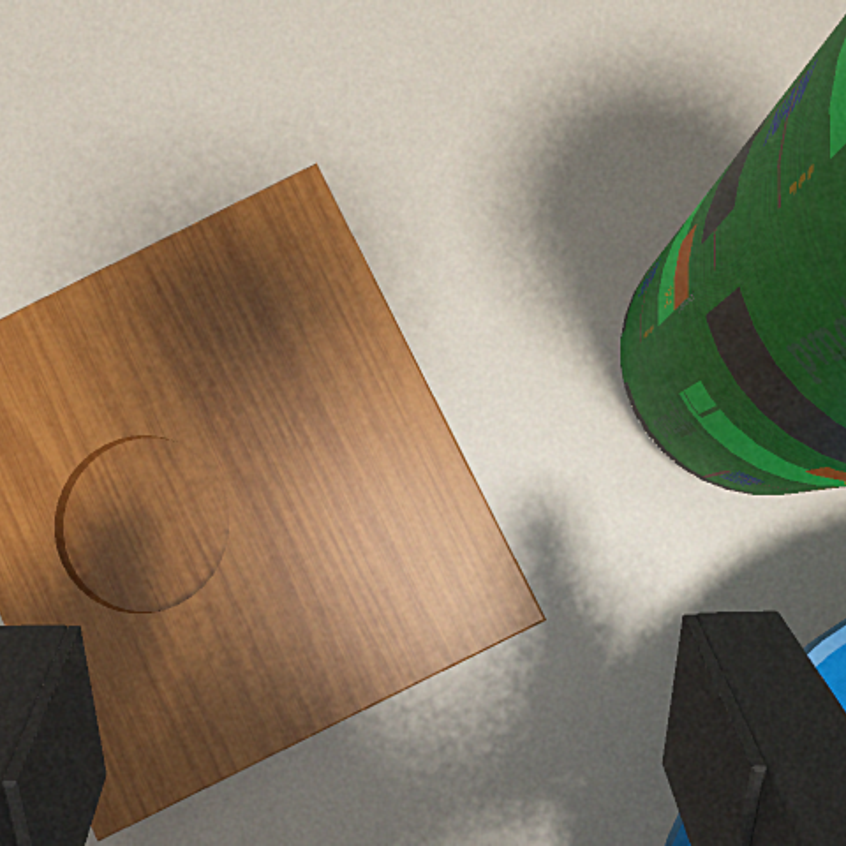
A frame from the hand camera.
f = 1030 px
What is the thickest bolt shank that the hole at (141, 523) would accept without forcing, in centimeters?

3 cm

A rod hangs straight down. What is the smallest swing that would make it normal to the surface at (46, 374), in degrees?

0 degrees

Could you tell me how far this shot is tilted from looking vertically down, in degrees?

7 degrees

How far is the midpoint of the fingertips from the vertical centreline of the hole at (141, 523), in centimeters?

5 cm

